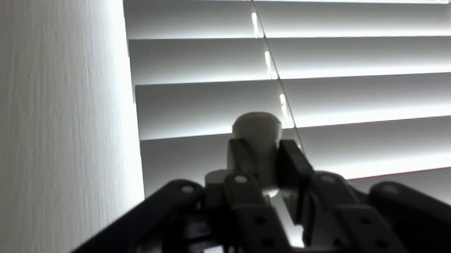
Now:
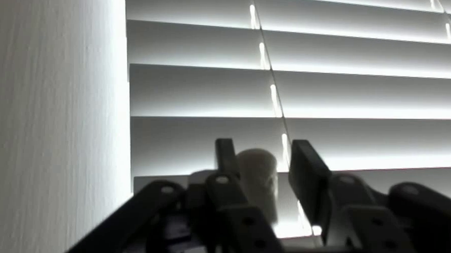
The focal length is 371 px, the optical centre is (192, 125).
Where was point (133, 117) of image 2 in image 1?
[143, 141]
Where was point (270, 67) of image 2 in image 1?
[277, 76]
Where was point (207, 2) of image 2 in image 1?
[207, 13]
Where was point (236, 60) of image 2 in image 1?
[242, 72]
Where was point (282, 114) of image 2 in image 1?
[294, 125]
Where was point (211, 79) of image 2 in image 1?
[218, 94]
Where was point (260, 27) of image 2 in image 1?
[263, 35]
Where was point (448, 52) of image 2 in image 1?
out of view
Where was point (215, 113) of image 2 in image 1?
[225, 130]
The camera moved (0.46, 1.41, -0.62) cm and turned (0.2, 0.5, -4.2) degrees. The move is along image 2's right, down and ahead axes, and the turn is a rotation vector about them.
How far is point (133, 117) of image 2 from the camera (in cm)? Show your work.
Match in image 1: (143, 141)
Lens distortion: small
With the camera's turn undone = (143, 141) rotated by (-0.2, -0.5, 4.2) degrees = (139, 139)
Disparity in y = 139 − 117 = 22 px
Pixels from centre = 139 − 125 = 14 px
Depth = (focal length × move down − pixels from centre × move ahead) / disparity = (371 × 1.41 − 14 × (-0.62)) / 22 = (523.11 − (-8.68)) / 22 = 531.79 / 22 = 24.2 cm
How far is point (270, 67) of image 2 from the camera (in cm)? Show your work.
Match in image 1: (277, 76)
Lens distortion: small
With the camera's turn undone = (277, 76) rotated by (-0.2, -0.5, 4.2) degrees = (277, 84)
Disparity in y = 84 − 67 = 17 px
Pixels from centre = 84 − 125 = -41 px
Depth = (focal length × move down − pixels from centre × move ahead) / disparity = (371 × 1.41 − (-41) × (-0.62)) / 17 = (523.11 − 25.42) / 17 = 497.69 / 17 = 29.3 cm
